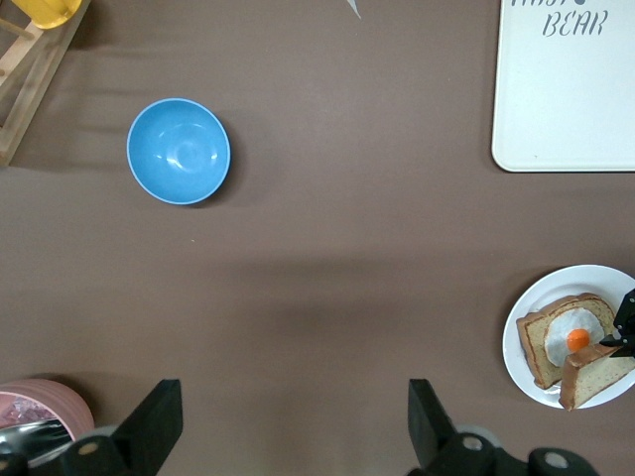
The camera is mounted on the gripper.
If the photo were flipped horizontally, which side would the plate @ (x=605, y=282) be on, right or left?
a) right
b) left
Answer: b
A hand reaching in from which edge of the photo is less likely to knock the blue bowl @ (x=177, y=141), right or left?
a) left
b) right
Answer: b
